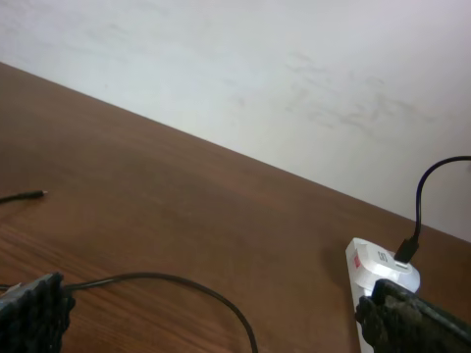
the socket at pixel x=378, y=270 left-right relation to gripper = right
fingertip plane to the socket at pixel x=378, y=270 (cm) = 20
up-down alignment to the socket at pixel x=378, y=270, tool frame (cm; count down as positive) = 16
